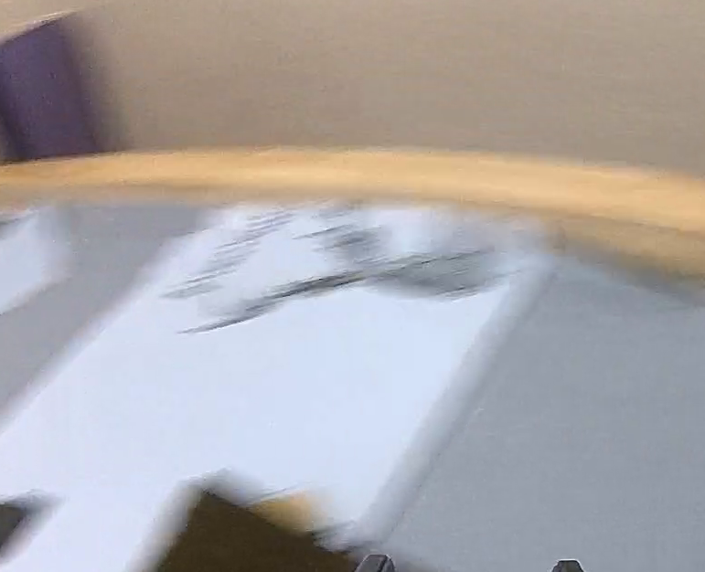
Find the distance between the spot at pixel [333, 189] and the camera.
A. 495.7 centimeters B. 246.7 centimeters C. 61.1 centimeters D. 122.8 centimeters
C.
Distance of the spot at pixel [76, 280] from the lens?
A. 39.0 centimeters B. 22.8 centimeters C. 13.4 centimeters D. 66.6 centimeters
D.
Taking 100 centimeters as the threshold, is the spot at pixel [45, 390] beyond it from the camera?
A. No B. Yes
A.
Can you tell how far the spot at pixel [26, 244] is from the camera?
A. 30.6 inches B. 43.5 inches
A.
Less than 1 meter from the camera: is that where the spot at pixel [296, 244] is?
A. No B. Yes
B.
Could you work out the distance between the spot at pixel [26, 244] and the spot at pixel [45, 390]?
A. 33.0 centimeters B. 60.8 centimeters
A.
